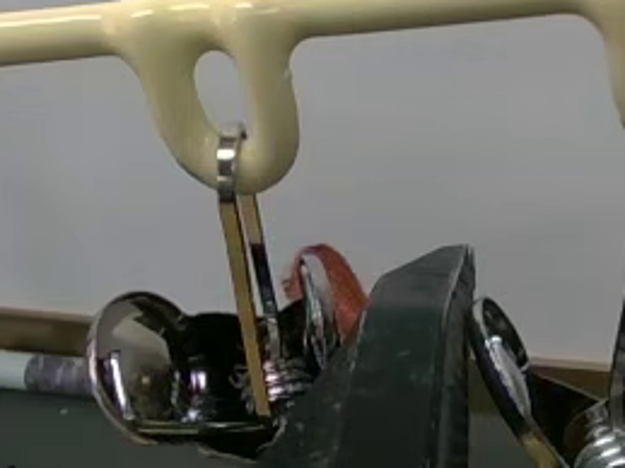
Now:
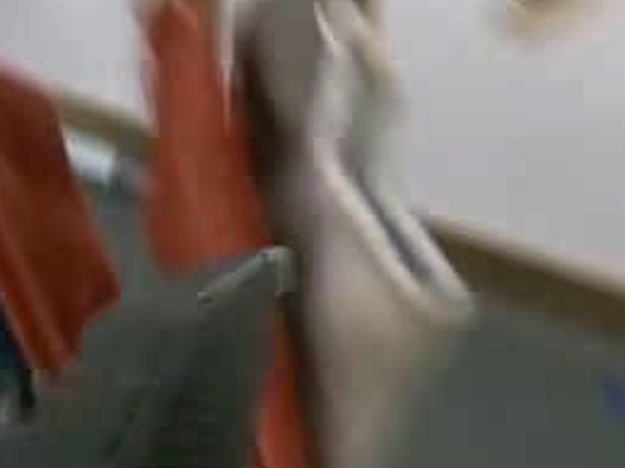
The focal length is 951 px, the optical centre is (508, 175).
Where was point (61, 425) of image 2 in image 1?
on the gripper
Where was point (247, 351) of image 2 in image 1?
on the gripper
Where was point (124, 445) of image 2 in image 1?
on the gripper
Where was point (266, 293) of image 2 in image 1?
on the gripper
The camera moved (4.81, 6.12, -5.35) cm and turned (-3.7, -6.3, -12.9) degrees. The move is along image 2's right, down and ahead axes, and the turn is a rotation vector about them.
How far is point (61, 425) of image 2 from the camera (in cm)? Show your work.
Same point in image 1: it moves with the camera, so can't triangulate
Depth ~ 6.6 cm
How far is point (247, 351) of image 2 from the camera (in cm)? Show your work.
Same point in image 1: it moves with the camera, so can't triangulate
Depth ~ 8.9 cm
